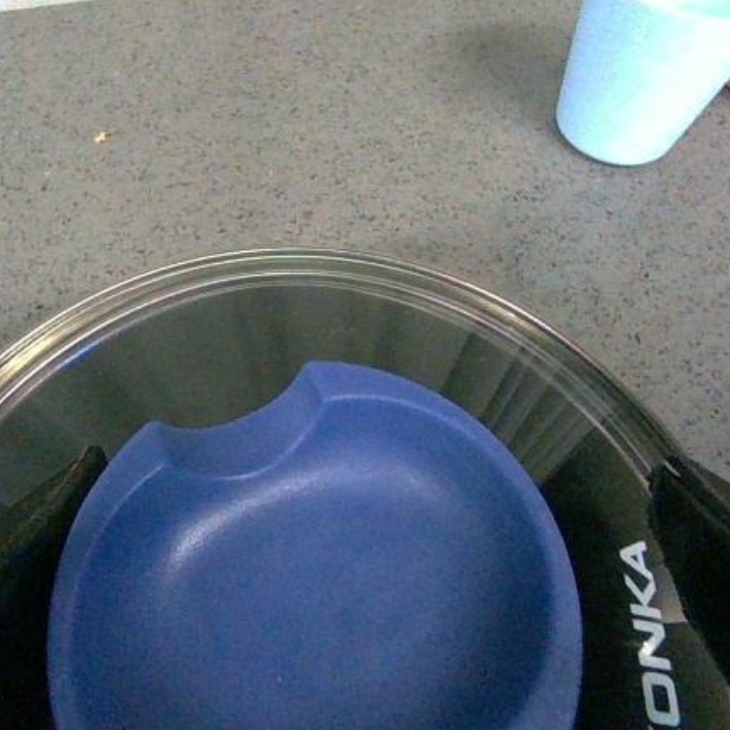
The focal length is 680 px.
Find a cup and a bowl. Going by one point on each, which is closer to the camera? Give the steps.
Cup: at (629, 68), depth ≈ 27.2 cm
Bowl: at (339, 556), depth ≈ 8.5 cm
Compare the depths: 8.5 < 27.2
Closer to the camera: bowl
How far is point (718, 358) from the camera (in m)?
0.26
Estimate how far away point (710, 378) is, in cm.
24.9
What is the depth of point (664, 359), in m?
0.25
